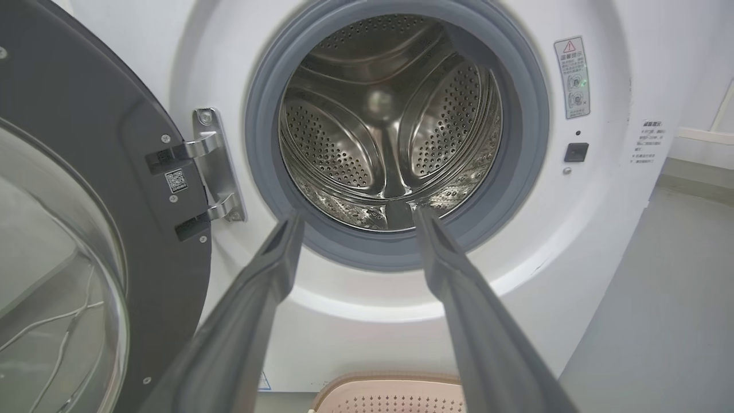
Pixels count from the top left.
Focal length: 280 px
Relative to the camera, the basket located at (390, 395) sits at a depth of 44.5 cm.
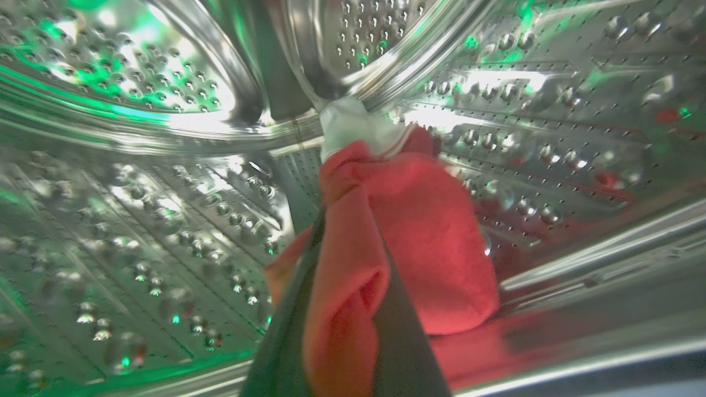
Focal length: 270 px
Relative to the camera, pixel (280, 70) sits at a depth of 31.5 cm.
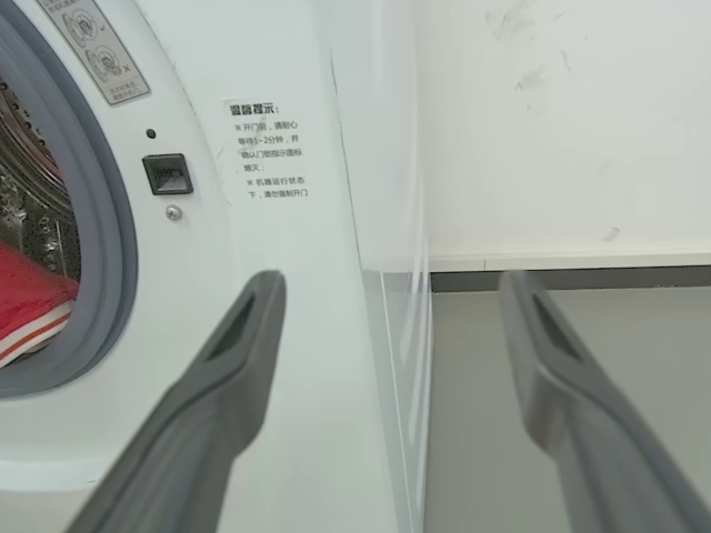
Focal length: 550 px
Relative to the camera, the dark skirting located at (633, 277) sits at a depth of 93.6 cm.
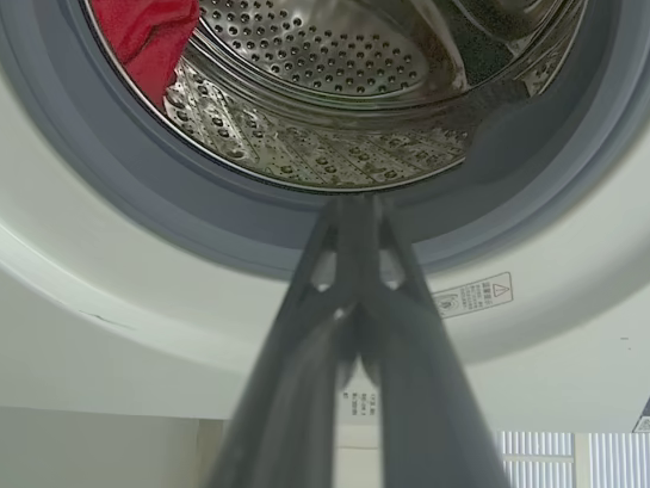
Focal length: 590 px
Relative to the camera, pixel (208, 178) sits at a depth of 40.5 cm.
